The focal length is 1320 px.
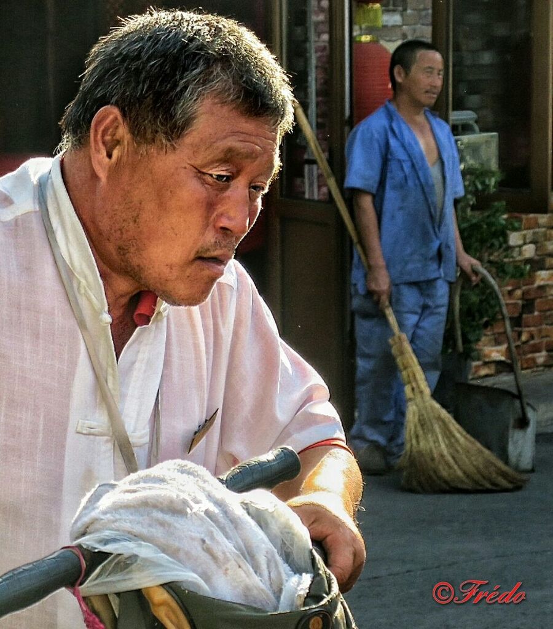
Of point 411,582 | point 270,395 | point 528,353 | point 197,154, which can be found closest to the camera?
point 197,154

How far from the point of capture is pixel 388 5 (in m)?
7.24

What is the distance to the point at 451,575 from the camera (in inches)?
202

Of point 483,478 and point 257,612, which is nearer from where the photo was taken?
point 257,612

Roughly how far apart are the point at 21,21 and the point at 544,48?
9.03 feet

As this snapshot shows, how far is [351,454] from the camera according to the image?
6.84 feet

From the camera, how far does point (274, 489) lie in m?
2.05

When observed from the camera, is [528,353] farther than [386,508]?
Yes

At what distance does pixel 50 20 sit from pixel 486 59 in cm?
248

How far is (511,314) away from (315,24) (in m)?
2.44

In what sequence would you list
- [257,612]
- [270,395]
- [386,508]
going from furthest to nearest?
[386,508] → [270,395] → [257,612]

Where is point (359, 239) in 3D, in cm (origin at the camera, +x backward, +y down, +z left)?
(-658, -37, -41)

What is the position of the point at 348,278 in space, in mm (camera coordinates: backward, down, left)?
(-6977, -190, -378)

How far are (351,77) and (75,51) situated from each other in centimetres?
146

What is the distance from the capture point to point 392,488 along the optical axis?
639cm

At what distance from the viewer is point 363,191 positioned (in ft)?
21.1

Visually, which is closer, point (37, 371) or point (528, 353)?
point (37, 371)

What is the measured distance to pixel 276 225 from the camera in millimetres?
7355

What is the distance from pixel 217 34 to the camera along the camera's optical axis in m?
1.75

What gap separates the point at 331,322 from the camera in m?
7.05

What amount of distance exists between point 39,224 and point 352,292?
489 cm

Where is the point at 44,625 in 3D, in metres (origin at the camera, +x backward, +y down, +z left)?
(-1.80, 0.42, 0.32)

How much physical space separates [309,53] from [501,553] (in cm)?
291
